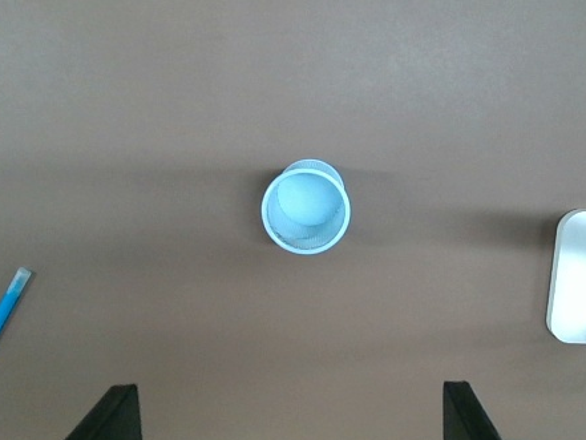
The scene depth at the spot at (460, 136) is 0.581 metres.
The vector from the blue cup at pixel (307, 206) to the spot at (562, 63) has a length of 0.332 metres.
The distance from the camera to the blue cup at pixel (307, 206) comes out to 0.601 metres.
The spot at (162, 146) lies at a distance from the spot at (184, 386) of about 0.309 metres.
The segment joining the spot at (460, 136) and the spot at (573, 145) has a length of 0.133 metres.
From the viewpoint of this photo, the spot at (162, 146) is 0.611 metres away.
